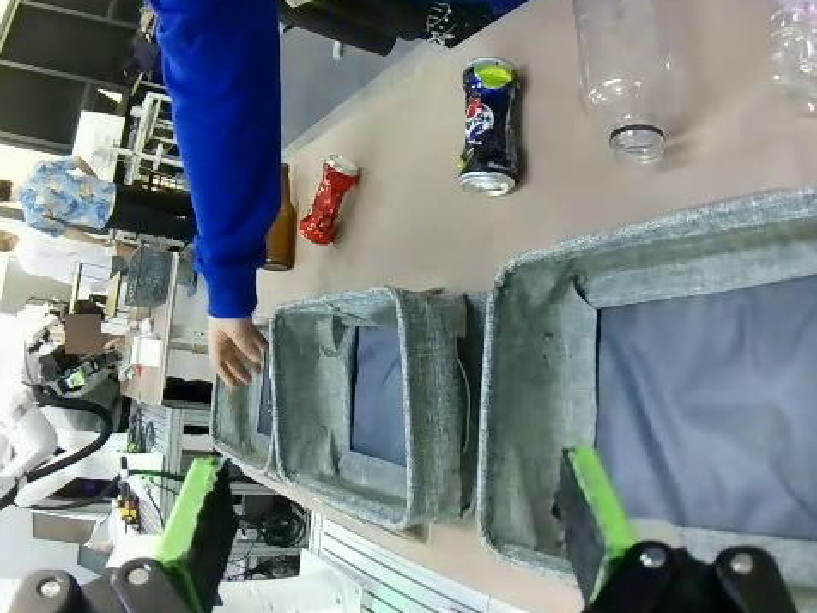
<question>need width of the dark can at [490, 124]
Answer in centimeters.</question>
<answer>5.0</answer>
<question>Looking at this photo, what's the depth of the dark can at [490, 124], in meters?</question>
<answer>0.565</answer>
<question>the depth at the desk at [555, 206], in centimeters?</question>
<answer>53.3</answer>
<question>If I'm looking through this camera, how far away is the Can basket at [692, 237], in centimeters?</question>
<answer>35.2</answer>
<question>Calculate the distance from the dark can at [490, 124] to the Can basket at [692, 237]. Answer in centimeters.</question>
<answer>26.3</answer>
